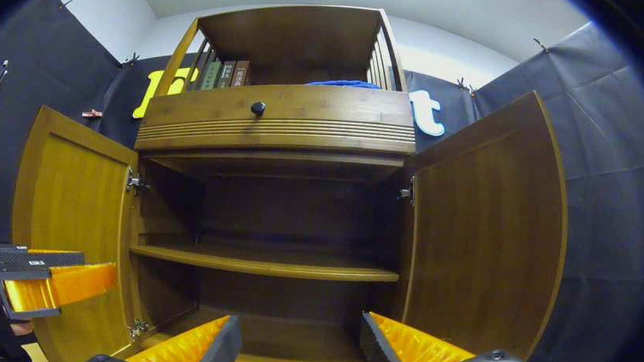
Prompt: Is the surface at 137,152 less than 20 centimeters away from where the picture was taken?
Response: No.

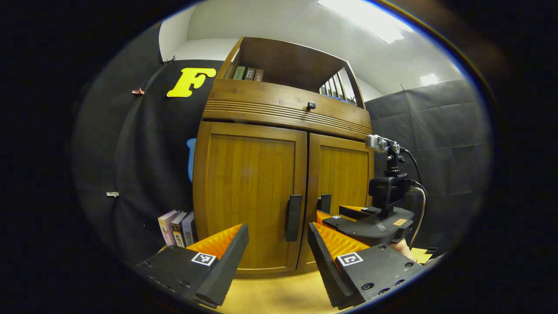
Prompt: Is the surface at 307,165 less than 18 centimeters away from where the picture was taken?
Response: No.

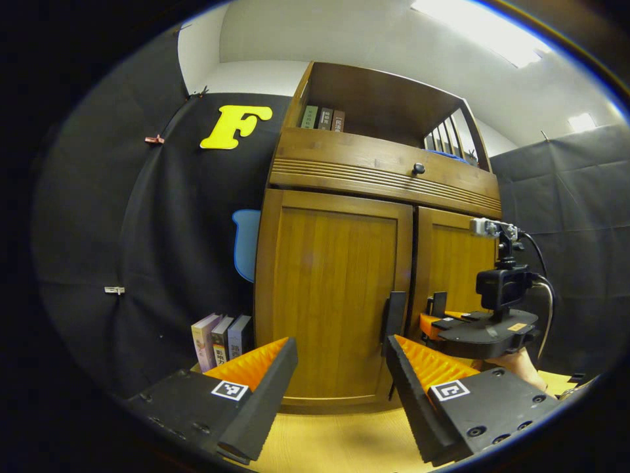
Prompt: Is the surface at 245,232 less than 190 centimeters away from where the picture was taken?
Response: Yes.

